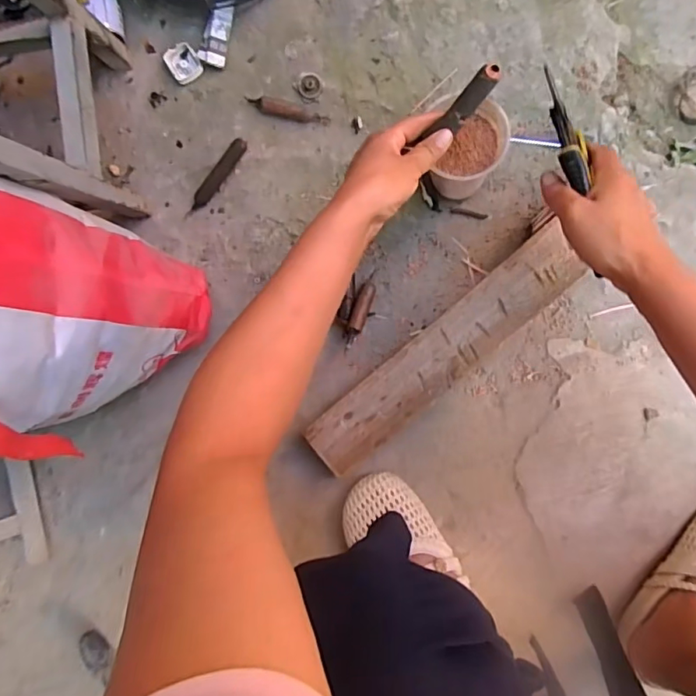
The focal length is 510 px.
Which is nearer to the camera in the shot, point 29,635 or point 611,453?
point 611,453

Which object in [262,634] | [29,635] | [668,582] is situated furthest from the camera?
[29,635]

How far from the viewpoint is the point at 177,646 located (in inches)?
9.16

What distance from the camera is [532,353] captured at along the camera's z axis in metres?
0.610

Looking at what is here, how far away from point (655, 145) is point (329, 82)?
0.414 m

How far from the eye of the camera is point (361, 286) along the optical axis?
2.077 ft

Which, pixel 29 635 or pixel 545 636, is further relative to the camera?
pixel 29 635

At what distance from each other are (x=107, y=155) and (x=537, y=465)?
66.5 centimetres

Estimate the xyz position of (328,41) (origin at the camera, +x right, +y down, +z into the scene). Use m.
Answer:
(-0.025, -0.387, 0.606)

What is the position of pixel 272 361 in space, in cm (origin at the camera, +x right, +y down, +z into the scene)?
(-5.1, 0.8, 34.5)

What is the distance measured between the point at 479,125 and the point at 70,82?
42.8 centimetres

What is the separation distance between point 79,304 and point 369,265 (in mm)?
329

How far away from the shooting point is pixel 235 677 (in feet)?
0.685

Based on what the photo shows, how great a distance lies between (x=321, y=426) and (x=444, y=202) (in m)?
0.311

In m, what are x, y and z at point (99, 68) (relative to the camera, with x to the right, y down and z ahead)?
(-0.316, -0.357, 0.625)

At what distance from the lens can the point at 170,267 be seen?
56.5cm

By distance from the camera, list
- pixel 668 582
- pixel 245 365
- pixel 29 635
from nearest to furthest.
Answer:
pixel 245 365
pixel 668 582
pixel 29 635

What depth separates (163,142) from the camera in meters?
0.638

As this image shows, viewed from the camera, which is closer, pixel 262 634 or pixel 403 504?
pixel 262 634

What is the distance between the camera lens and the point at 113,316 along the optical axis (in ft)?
1.579

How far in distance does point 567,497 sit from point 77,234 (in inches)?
23.45

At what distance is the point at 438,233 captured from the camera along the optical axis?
619mm

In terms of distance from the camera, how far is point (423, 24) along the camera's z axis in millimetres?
599
